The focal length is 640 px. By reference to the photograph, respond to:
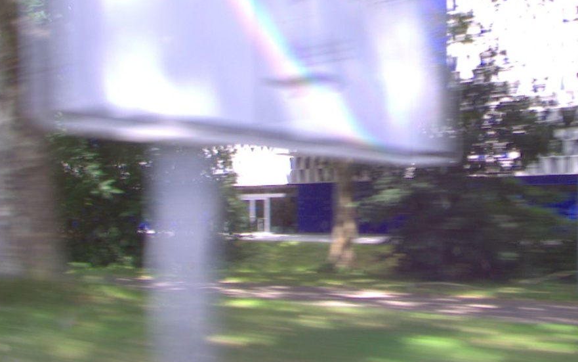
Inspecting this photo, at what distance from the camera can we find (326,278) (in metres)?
18.8

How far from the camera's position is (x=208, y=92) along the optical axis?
12.3ft

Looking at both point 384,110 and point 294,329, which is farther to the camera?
point 294,329

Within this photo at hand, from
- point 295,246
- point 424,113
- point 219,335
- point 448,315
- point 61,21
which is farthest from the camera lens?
point 295,246

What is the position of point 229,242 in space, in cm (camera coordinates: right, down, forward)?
(-262, 271, 3004)

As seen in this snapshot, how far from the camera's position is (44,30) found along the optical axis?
315 centimetres

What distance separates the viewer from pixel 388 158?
492cm

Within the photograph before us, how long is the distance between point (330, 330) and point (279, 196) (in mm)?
34511

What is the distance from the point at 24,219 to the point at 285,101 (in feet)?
22.6

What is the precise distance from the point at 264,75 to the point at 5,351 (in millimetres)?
4206

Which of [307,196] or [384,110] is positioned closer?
[384,110]

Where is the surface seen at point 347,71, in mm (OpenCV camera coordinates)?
(422, -738, 4582)

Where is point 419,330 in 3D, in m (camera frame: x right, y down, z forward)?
(1.53, 1.68, 7.37)

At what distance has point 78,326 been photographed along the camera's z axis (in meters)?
7.23

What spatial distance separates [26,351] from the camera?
6.39 metres

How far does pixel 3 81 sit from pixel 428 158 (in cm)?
681

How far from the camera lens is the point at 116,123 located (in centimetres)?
333

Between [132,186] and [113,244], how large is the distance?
238 centimetres

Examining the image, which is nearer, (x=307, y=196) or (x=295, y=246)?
(x=295, y=246)

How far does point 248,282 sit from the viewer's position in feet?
56.6

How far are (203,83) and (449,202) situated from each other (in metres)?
13.9

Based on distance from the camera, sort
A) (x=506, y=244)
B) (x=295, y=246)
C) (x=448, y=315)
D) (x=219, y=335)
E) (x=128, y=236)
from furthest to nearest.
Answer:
1. (x=295, y=246)
2. (x=128, y=236)
3. (x=506, y=244)
4. (x=448, y=315)
5. (x=219, y=335)

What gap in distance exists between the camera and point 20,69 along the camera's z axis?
9770 mm
